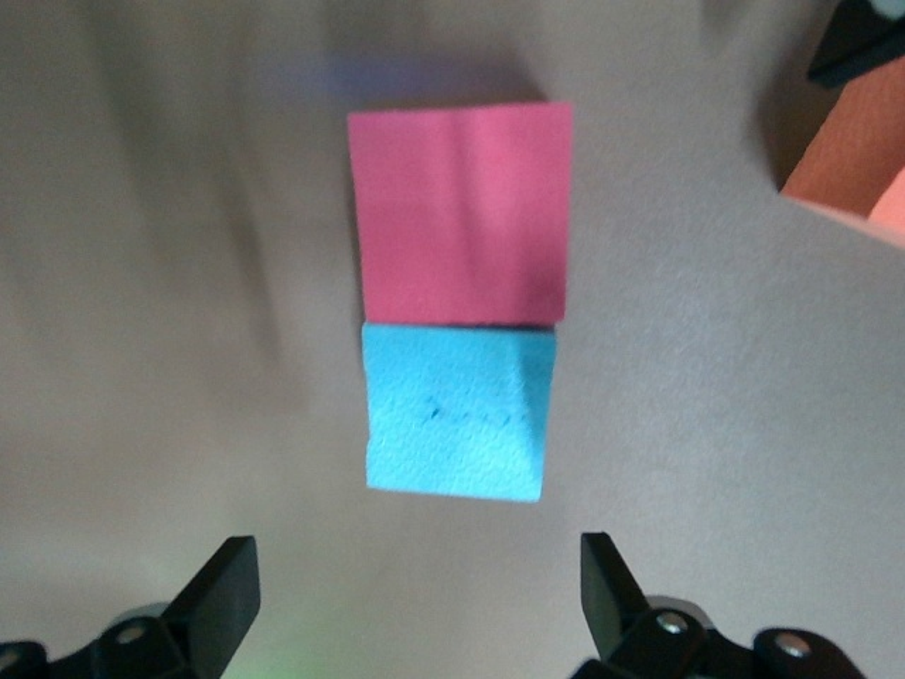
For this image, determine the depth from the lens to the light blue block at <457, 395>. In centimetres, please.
Approximately 16.8 centimetres.
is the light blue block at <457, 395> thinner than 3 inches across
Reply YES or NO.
YES
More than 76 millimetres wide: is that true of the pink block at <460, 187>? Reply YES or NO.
NO
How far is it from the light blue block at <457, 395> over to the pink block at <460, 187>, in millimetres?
About 62 millimetres, straight-line.
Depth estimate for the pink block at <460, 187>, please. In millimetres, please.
I'd say 147 millimetres.
